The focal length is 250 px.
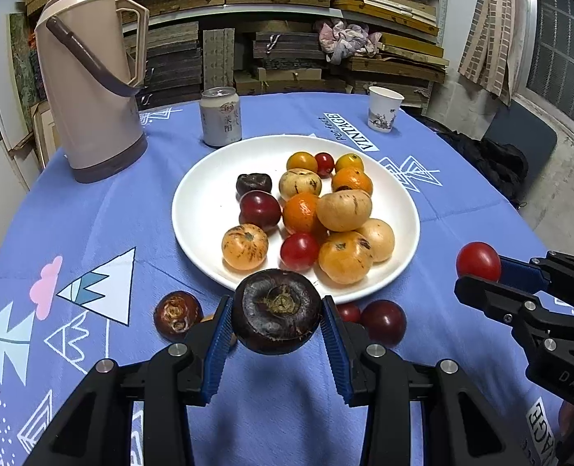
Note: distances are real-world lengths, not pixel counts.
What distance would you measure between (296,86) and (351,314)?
1.35 metres

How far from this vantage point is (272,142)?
1.103 feet

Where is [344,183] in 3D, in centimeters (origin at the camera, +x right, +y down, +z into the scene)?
(6.1, -5.3, 26.2)

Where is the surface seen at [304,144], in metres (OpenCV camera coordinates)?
(0.025, -0.124, 0.341)

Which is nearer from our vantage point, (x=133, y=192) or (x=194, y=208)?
(x=194, y=208)

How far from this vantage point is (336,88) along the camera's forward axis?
1274 mm

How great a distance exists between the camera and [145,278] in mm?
214

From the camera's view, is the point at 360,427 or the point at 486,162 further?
the point at 486,162

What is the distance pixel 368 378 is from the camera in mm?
67

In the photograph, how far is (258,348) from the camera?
100 mm

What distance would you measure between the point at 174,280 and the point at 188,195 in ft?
0.30

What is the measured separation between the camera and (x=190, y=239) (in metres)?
0.21

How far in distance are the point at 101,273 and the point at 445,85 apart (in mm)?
1954

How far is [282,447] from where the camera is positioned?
0.13 m

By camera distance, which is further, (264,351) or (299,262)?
(299,262)

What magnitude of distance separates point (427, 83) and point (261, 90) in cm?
110.2

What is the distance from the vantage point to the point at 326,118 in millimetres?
491

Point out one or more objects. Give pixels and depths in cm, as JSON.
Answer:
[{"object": "paper cup", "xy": [384, 108], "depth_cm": 42.8}, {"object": "dark plum", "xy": [384, 321], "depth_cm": 16.6}, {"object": "white plate", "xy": [203, 221], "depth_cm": 25.0}, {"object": "dark purple mangosteen", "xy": [277, 316], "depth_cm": 10.5}, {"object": "small tomato", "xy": [349, 312], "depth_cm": 18.0}, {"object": "drink can", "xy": [221, 117], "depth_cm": 34.5}]
